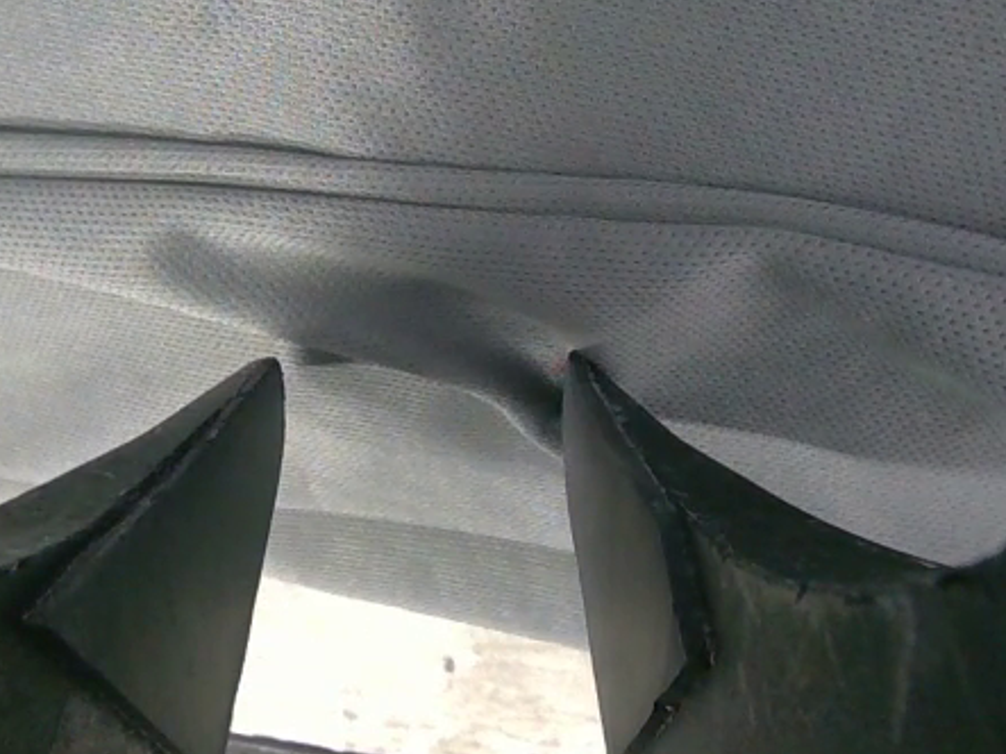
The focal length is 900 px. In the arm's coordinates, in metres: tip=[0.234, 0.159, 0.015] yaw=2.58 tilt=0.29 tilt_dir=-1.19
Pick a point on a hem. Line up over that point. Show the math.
Hem: pixel (389, 223)
Going straight down, the gripper lands at: (423, 375)
Gap right in the image ≈ -0.004 m
Gap up in the image ≈ 0.032 m
Image right, in the arm's axes = (cos(yaw), sin(yaw)) = (cos(2.58), sin(2.58)) = (-0.846, 0.533)
Image up, in the arm's axes = (-sin(yaw), cos(yaw)) = (-0.533, -0.846)
Move = gap right × image right + gap up × image up = -0.004 × (-0.846, 0.533) + 0.032 × (-0.533, -0.846) = (-0.014, -0.029) m
New position = tip + move = (0.234, 0.159) + (-0.014, -0.029) = (0.220, 0.130) m
Distance to move = √((-0.014)² + (-0.029)²) = 0.032 m
Lined up to begin with (within 0.02 m)? 0.032 ≥ 0.02, so no
